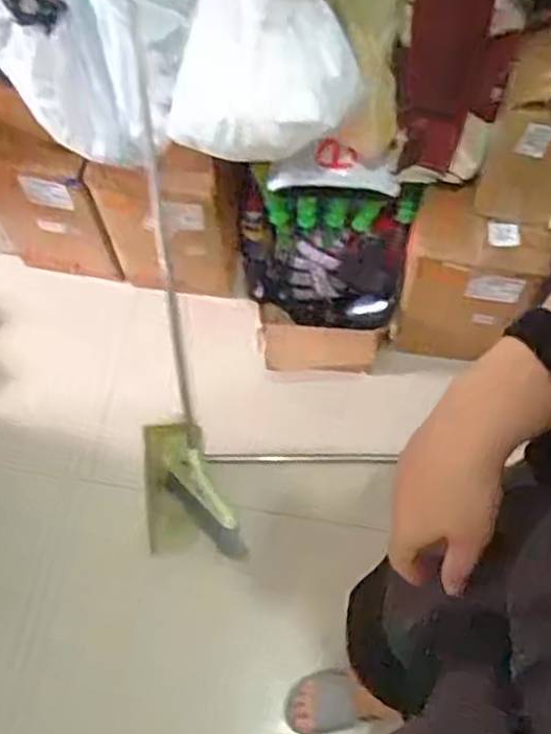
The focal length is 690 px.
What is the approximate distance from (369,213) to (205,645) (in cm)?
94.7

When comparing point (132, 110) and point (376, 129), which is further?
point (376, 129)

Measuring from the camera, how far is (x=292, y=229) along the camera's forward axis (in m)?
1.522

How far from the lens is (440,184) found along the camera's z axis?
1.349 metres

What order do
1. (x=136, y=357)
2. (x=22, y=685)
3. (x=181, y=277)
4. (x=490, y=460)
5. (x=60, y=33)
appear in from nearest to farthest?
(x=490, y=460) → (x=60, y=33) → (x=22, y=685) → (x=181, y=277) → (x=136, y=357)

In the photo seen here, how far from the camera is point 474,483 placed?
0.386m

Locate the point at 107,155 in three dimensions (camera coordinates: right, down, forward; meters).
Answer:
(-0.269, -0.319, 1.207)

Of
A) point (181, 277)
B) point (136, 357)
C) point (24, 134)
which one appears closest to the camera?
point (24, 134)

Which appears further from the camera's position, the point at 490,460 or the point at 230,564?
the point at 230,564

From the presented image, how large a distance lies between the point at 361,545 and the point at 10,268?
1101 mm

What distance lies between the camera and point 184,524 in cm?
141.3

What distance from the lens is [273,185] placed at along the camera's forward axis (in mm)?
1347

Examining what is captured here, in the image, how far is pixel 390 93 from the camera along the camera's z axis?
1224mm

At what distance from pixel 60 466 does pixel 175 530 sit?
449mm

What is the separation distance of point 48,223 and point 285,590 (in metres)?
0.946

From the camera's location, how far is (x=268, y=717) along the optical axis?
49.87 inches

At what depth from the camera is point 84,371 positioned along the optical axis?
5.911 ft

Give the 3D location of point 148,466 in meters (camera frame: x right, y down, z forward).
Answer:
(-0.261, 0.219, 1.411)

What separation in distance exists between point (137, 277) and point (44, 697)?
998mm

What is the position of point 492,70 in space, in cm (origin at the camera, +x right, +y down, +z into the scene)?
(34.0, -43.8, 117.9)

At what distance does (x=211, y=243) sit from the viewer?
1.535 m

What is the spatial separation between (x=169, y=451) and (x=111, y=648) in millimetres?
415

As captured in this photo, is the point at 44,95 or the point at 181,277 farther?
the point at 181,277
